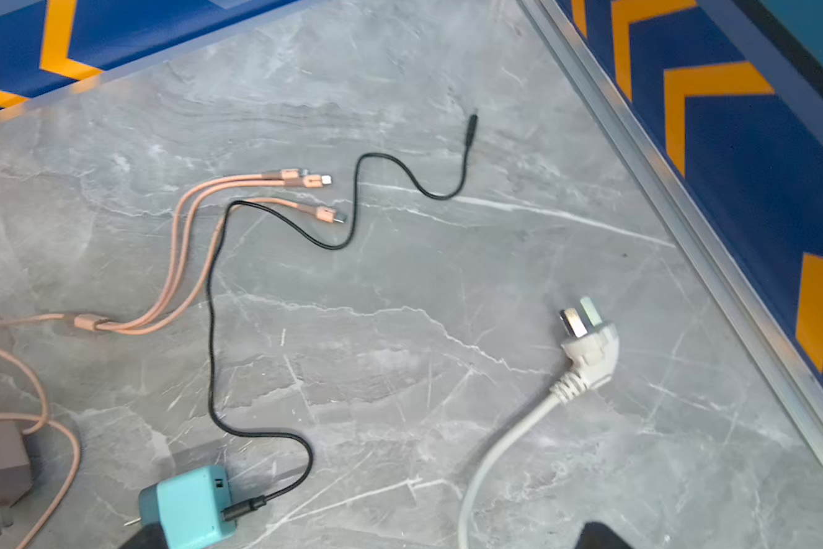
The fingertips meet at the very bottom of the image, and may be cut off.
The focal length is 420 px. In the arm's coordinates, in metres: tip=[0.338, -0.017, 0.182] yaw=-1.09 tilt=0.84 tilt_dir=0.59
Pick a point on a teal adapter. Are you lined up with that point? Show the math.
Teal adapter: pixel (185, 502)
Going straight down, the gripper lands at: (409, 506)
Offset right in the picture ~ -0.129 m
Offset up in the picture ~ 0.002 m
Picture right, in the arm's axes = (cos(yaw), sin(yaw)) = (cos(-1.09), sin(-1.09)) = (0.462, -0.887)
Picture up, in the arm's axes = (-sin(yaw), cos(yaw)) = (0.887, 0.462)
Move = offset right * picture right + offset up * picture up = -0.129 * (0.462, -0.887) + 0.002 * (0.887, 0.462) = (-0.058, 0.115) m
Target = tip + move = (0.338, -0.017) + (-0.058, 0.115) = (0.280, 0.098) m
Distance to move = sqrt((-0.058)**2 + 0.115**2) = 0.129 m
Lined up (within 0.02 m)? 0.129 >= 0.02, so no
